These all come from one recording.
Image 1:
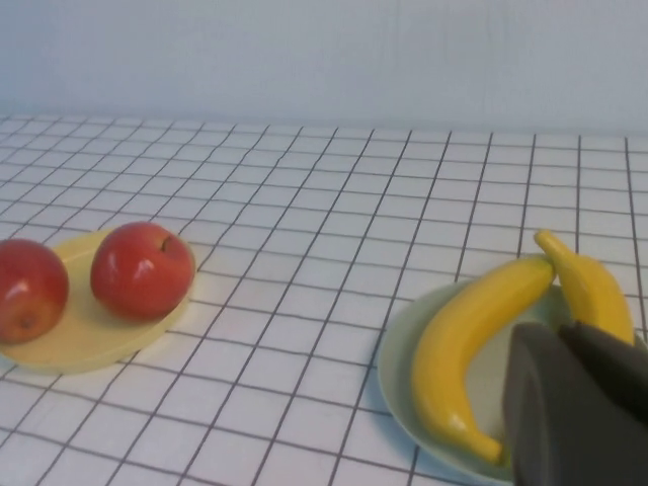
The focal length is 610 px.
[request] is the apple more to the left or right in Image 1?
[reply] left
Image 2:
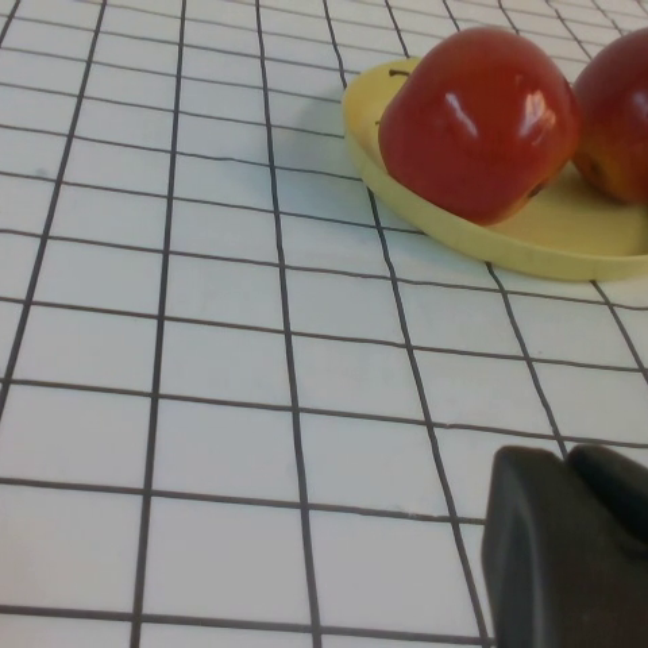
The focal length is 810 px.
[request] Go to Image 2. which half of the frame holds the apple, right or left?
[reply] right
